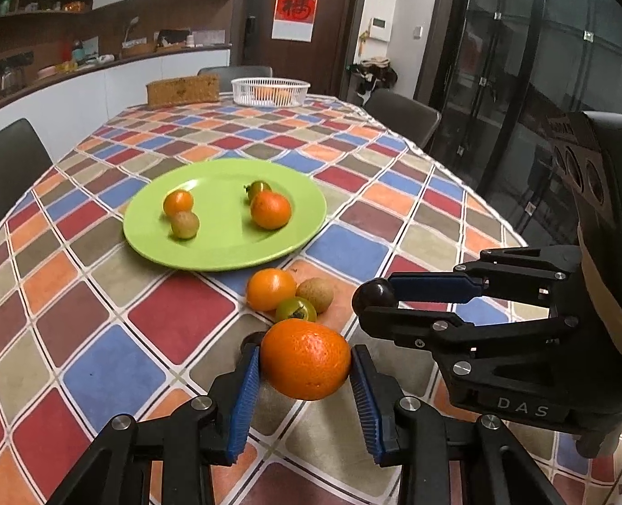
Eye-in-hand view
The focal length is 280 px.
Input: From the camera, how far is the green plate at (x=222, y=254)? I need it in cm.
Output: Around 22.5 cm.
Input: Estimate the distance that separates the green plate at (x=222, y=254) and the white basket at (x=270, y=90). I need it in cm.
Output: The distance is about 68.7 cm.
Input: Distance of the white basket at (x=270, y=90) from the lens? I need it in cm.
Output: Close to 71.5 cm.
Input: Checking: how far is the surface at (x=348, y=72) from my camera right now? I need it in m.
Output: It's about 1.987 m away.
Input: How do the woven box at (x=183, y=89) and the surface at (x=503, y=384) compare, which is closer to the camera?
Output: Looks like the surface at (x=503, y=384).
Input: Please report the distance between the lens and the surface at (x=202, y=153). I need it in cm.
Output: Maybe 43.1 cm.
